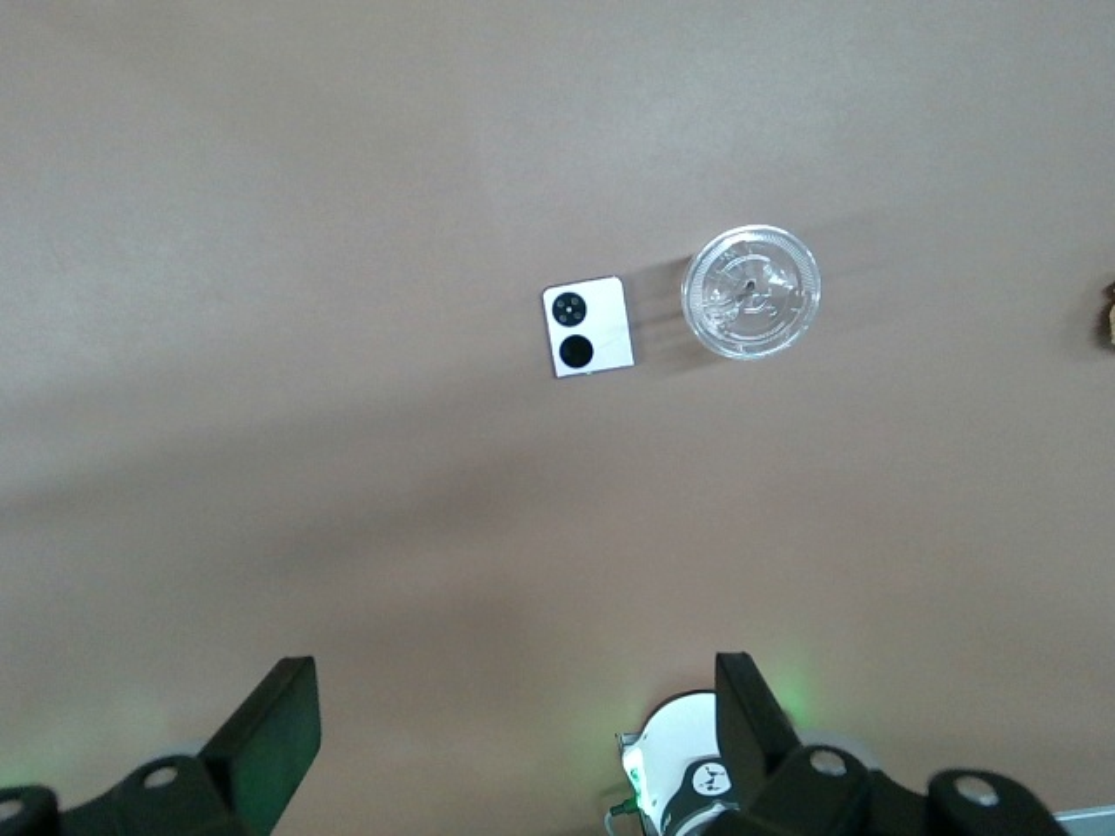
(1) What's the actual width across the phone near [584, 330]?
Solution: About 8 cm
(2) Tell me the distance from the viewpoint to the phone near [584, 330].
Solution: About 64 cm
